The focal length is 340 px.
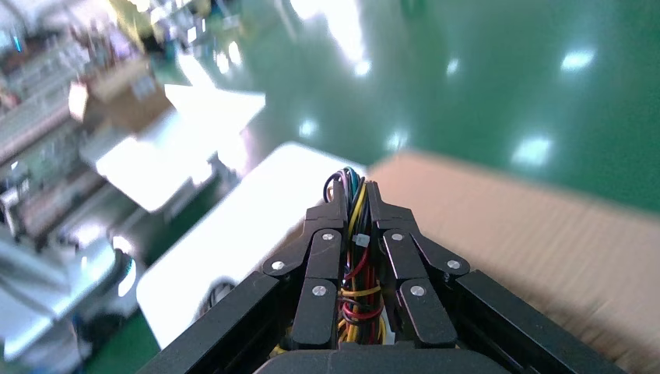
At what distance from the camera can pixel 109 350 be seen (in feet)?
5.388

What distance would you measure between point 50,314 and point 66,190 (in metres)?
0.800

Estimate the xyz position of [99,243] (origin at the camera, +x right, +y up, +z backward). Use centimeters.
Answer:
(-127.3, -28.8, -183.7)

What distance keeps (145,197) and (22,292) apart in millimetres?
819

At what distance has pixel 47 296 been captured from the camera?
1.523 m

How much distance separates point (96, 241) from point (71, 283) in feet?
0.886

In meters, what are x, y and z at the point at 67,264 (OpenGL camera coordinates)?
(-1.427, -0.397, -1.808)

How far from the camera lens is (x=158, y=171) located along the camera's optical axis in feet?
4.322

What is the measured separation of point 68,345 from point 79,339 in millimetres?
45

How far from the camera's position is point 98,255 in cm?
175.6

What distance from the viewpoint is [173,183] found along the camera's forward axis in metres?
1.213

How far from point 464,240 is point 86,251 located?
2108mm

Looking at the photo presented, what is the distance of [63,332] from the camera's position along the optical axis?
5.103 feet

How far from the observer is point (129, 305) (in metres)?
1.727

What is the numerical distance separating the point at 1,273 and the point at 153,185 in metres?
0.804

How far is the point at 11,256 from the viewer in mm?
1472

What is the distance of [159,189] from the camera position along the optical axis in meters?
1.214

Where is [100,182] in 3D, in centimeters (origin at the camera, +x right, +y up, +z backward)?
(-143.6, 5.0, -207.9)
